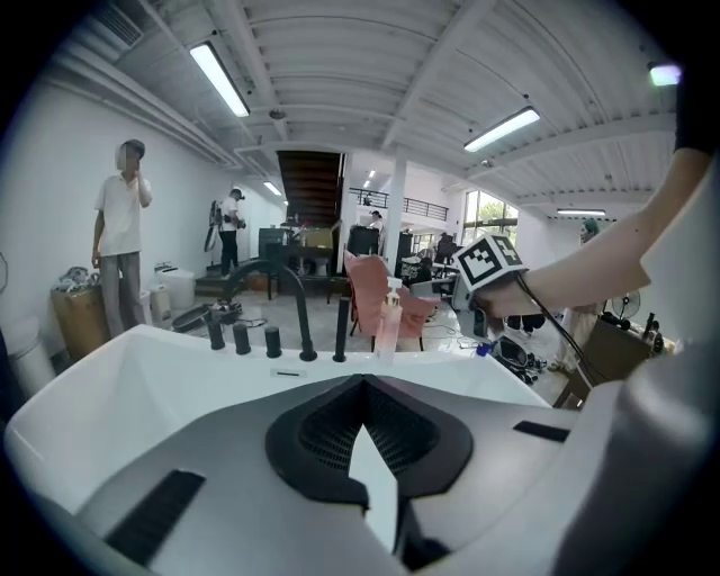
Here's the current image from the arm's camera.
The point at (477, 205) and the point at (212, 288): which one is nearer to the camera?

point at (212, 288)

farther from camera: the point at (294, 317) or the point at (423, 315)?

point at (294, 317)

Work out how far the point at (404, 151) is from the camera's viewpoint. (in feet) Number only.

8.5

